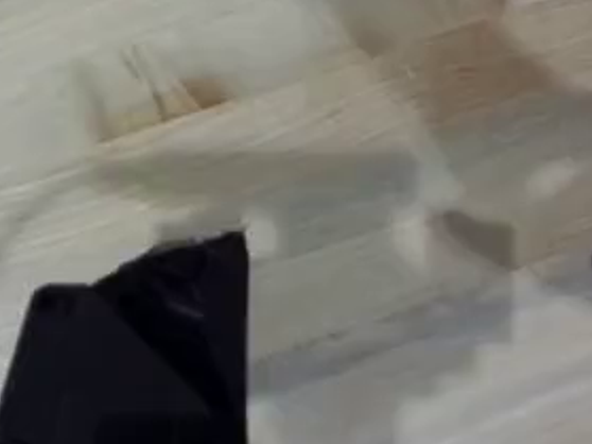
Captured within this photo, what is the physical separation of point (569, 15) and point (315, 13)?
143 mm

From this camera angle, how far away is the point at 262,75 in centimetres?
42.1

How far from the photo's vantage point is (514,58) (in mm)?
435

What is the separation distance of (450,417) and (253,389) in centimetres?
10.9

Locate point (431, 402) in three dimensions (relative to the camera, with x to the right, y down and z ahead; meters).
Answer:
(0.073, 0.098, 0.431)

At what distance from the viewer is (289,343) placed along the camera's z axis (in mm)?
423

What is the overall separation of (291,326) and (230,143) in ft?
0.344

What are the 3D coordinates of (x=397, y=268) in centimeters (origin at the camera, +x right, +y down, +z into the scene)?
(5.5, 2.5, 42.9)

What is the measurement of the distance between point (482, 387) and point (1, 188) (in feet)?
0.930

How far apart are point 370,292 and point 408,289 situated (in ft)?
0.069

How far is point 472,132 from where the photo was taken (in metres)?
0.433

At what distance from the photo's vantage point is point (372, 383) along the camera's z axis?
1.402ft

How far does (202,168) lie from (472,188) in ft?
0.488

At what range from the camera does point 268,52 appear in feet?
1.383

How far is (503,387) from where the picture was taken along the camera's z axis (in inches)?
17.11

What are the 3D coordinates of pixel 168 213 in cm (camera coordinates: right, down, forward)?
(-6.9, -0.5, 41.6)

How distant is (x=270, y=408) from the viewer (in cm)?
42.1

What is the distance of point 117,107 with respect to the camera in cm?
41.3
